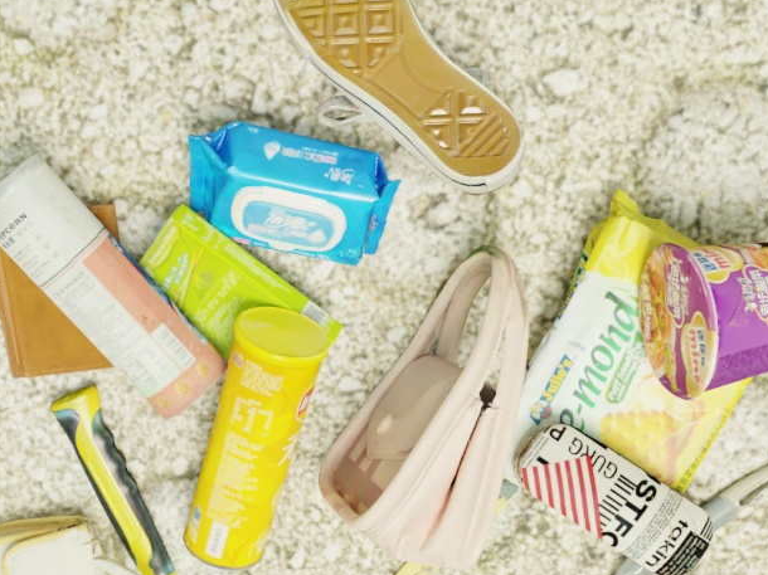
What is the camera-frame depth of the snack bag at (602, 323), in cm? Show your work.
Opposite edges: (633, 200), (519, 446)
Real size across the line of sight ≈ 21.2 cm
Apparent size = √((633 − 519)² + (446 − 200)²) = 271 px
Focal length ≈ 1160 px
Distance = focal length × real size ÷ apparent size = 1160 × 21.2 ÷ 271 = 90.7 cm
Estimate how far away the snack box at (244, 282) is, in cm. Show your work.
Opposite edges: (169, 217), (331, 344)
Real size across the line of sight ≈ 16.1 cm
Apparent size = √((331 − 169)² + (344 − 217)²) = 206 px
Distance = focal length × real size ÷ apparent size = 1160 × 16.1 ÷ 206 = 90.7 cm
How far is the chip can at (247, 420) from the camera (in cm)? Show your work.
Opposite edges: (286, 308), (224, 567)
Real size across the line of sight ≈ 20.7 cm
Apparent size = √((286 − 224)² + (567 − 308)²) = 266 px
Distance = focal length × real size ÷ apparent size = 1160 × 20.7 ÷ 266 = 90.3 cm
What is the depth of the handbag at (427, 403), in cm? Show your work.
Opposite edges: (516, 268), (341, 518)
Real size across the line of sight ≈ 22.8 cm
Apparent size = √((516 − 341)² + (518 − 268)²) = 305 px
Distance = focal length × real size ÷ apparent size = 1160 × 22.8 ÷ 305 = 86.7 cm
